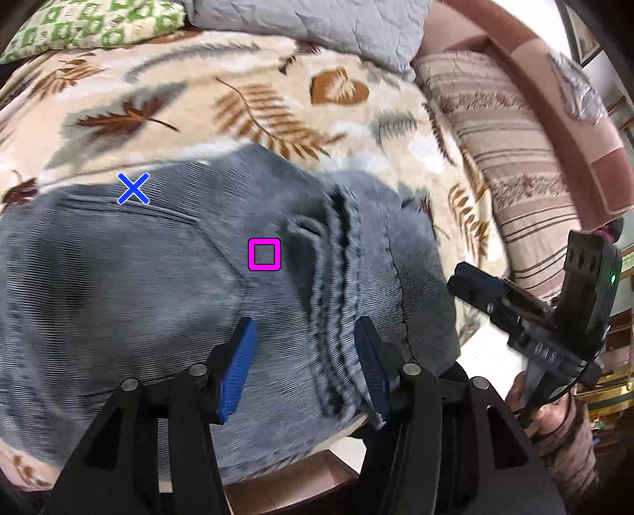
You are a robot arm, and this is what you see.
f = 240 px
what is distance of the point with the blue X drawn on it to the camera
Estimated at 11.4 cm.
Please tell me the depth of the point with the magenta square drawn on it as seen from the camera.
It's 16.1 cm away.
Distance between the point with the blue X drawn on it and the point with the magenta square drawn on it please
Looks like 9.6 cm.
